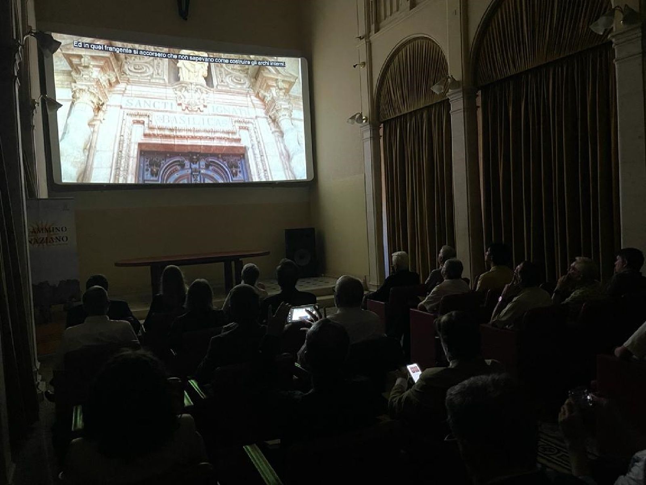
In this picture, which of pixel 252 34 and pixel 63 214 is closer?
pixel 63 214

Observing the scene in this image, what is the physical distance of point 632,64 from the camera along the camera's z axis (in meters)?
4.54

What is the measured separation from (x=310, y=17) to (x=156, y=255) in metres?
5.48

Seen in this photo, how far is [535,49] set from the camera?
18.2ft

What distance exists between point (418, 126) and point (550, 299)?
4.49 metres

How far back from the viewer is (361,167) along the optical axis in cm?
890

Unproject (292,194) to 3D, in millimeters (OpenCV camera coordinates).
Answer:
(-634, -990, 10516)

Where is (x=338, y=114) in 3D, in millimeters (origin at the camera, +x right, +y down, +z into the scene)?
(286, -2348, 9422)

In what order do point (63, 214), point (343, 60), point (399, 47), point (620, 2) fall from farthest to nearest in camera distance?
point (343, 60) → point (399, 47) → point (63, 214) → point (620, 2)

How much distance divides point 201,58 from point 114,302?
6.50 m

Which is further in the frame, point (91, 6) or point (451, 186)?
point (91, 6)

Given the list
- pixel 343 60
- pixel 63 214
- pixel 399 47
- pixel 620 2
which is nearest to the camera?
pixel 620 2

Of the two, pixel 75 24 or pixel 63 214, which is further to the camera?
pixel 75 24

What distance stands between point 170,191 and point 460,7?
19.0 feet

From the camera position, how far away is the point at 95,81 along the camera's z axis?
8.42m

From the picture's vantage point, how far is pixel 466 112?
6441 mm

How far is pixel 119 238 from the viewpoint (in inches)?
354

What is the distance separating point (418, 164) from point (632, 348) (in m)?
5.31

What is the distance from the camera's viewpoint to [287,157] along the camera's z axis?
1005 centimetres

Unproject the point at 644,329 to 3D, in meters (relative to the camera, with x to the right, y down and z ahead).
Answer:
(1.57, 0.42, 2.50)

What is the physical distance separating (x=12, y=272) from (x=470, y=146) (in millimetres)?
5206

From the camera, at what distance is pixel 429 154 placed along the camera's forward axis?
7.33 metres

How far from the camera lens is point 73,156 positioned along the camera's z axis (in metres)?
8.32
